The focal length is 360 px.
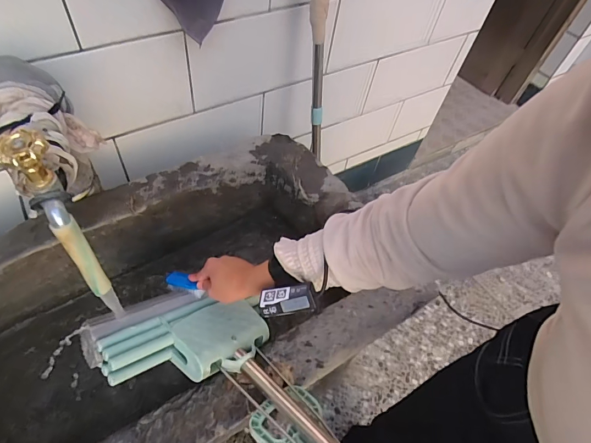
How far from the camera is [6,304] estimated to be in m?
0.62

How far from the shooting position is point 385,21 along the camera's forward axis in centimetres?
100.8

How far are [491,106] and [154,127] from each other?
5.943 feet

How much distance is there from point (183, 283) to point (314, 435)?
0.30m

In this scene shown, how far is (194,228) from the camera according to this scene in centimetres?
78.1

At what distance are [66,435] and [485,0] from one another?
1.59 meters

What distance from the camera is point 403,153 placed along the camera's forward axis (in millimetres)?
1652

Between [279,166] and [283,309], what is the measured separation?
0.42 m

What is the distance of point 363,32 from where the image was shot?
98.8cm

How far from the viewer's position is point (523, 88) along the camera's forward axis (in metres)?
2.01

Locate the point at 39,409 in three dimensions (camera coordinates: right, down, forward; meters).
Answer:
(-0.445, 0.326, 0.596)

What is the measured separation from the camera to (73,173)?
1.304ft

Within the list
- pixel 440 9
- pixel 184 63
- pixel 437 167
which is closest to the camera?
pixel 184 63

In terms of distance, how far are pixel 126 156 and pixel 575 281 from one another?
857 millimetres

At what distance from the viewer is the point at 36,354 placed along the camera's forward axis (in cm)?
64.5

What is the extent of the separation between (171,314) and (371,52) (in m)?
0.90

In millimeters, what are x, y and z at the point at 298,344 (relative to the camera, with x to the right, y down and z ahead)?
(4, 194, 576)

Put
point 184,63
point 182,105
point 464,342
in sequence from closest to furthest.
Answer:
1. point 184,63
2. point 182,105
3. point 464,342

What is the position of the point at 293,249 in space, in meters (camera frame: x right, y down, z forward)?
(-0.003, 0.036, 0.468)

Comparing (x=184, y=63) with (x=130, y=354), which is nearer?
(x=130, y=354)

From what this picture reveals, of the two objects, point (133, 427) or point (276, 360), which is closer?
point (133, 427)

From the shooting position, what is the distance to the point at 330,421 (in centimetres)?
113.8

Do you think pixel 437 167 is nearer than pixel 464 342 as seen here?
No
